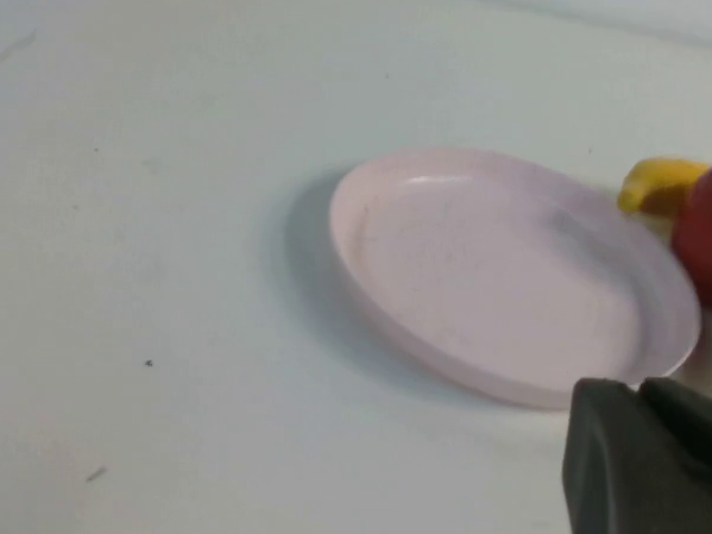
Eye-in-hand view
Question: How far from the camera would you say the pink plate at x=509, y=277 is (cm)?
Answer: 37cm.

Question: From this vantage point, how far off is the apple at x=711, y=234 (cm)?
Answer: 36cm.

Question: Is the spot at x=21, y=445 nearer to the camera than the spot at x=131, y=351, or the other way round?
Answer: The spot at x=21, y=445.

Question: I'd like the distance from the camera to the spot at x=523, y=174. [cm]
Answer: 43cm.

